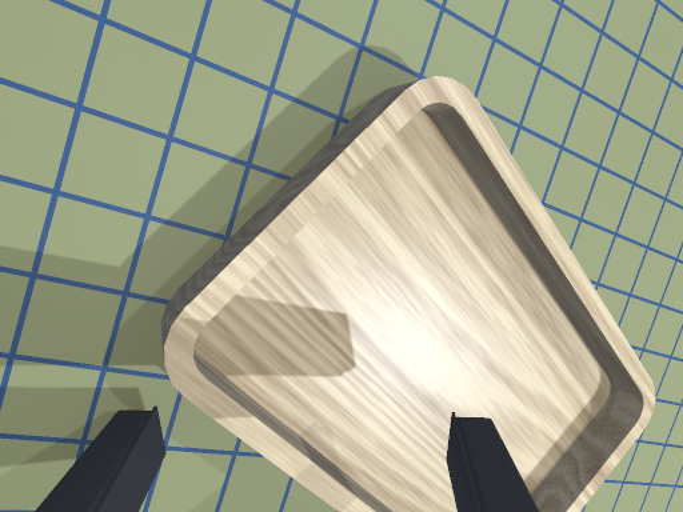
<question>Straight-line distance, pixel [108, 95] to the tray at pixel [408, 319]?
(a) 8.2 cm
(b) 11.7 cm</question>
<answer>a</answer>
<question>Has the tray at pixel [408, 319] got more than 5 cm of space between it and the camera?
(a) No
(b) Yes</question>
<answer>b</answer>
<question>Give the range difference of pixel [527, 378] relative to pixel [108, 95].
(a) 5.1 cm
(b) 2.8 cm</question>
<answer>a</answer>
<question>Give me the depth of pixel [151, 366].
(a) 16.3 cm
(b) 10.1 cm</question>
<answer>b</answer>
<question>I need the depth offset of pixel [619, 402] relative to pixel [235, 119], please.
(a) 23.0 cm
(b) 11.2 cm
(c) 47.4 cm
(d) 5.4 cm</question>
<answer>d</answer>
